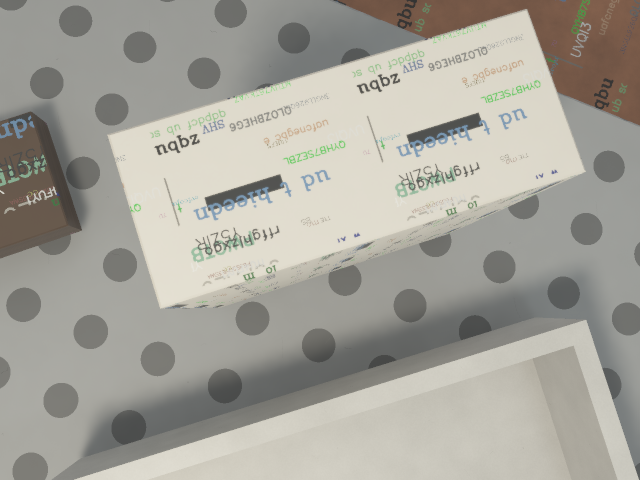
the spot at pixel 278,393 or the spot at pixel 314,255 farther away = The spot at pixel 278,393
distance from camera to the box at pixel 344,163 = 23.0 cm
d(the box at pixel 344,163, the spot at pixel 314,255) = 3.3 cm
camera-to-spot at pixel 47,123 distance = 43.3 cm
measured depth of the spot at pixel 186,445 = 34.5 cm
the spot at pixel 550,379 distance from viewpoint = 40.9 cm
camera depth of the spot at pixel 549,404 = 42.4 cm
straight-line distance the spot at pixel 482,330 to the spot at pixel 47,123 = 31.0 cm
